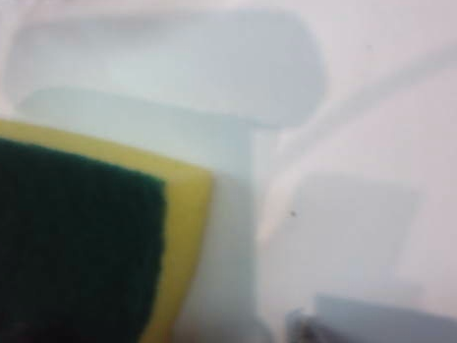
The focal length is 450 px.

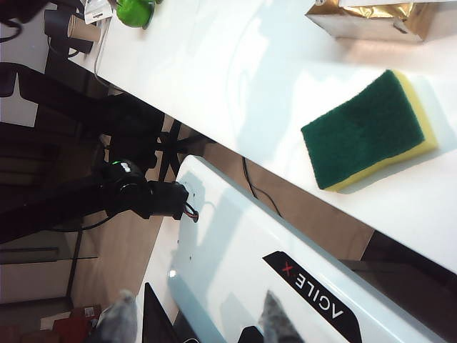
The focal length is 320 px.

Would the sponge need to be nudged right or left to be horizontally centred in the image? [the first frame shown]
Right
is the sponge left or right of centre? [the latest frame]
Right
